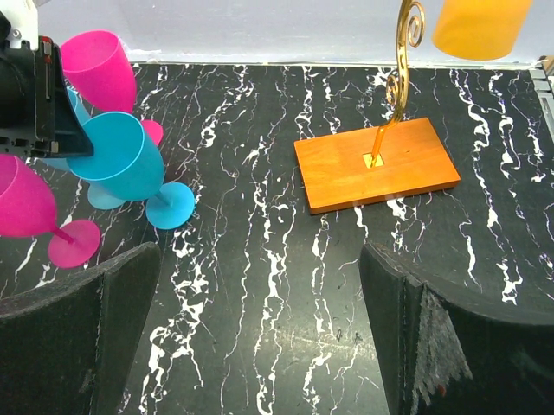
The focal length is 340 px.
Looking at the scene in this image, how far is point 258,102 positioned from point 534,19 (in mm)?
473

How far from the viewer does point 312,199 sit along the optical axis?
468mm

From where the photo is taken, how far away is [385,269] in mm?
118

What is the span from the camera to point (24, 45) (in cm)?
26.5

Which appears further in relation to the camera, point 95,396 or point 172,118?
point 172,118

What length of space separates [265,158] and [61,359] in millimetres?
470

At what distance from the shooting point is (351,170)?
1.594 feet

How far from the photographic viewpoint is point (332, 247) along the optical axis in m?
0.453

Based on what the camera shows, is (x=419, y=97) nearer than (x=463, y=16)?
No

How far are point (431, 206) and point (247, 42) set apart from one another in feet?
1.464

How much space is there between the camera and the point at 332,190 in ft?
1.554

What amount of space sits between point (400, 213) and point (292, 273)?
0.172 metres

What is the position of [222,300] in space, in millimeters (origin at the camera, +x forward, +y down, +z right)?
(429, 113, -70)

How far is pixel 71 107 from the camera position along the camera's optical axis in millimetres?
323

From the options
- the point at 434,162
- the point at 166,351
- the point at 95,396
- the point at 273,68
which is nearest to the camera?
the point at 95,396

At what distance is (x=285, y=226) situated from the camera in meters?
0.473

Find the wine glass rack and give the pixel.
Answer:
(346, 173)

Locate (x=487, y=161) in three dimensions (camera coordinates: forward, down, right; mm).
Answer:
(500, -73, 311)
